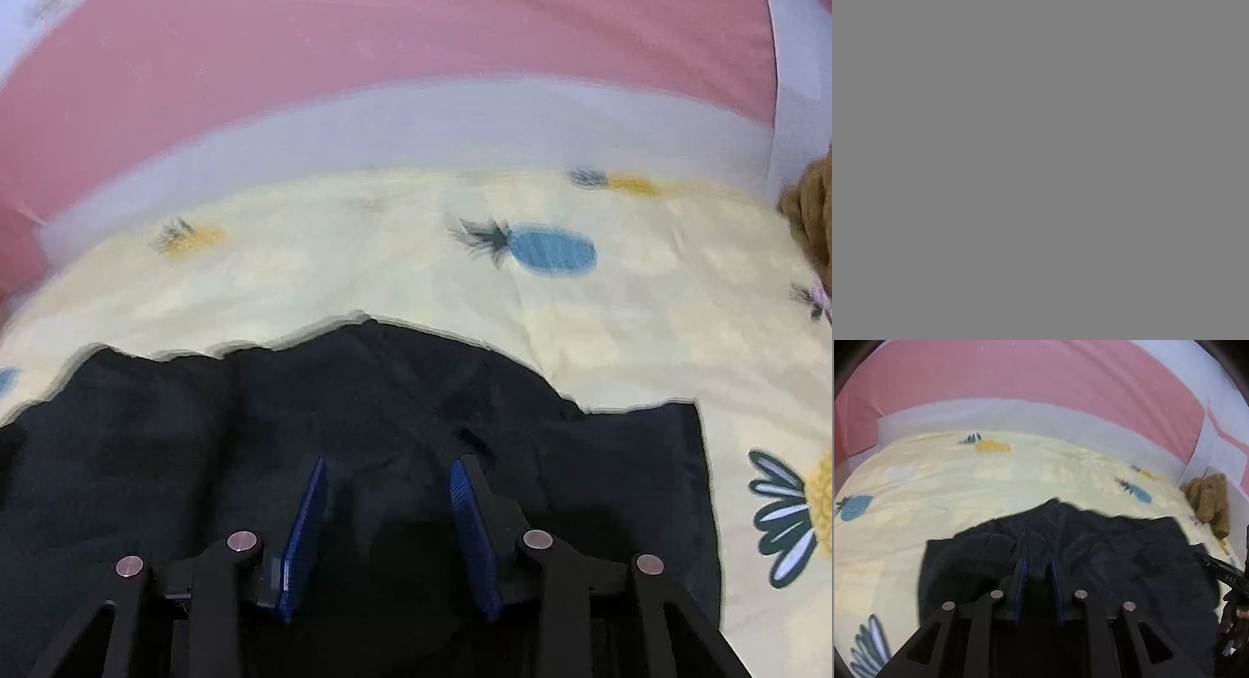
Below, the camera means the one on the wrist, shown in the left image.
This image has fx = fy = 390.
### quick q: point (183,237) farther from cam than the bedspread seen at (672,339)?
yes

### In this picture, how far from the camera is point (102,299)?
roughly 45.3 cm

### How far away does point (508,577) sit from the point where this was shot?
roughly 6.4 cm

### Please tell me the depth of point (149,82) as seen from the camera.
roughly 45.5 cm

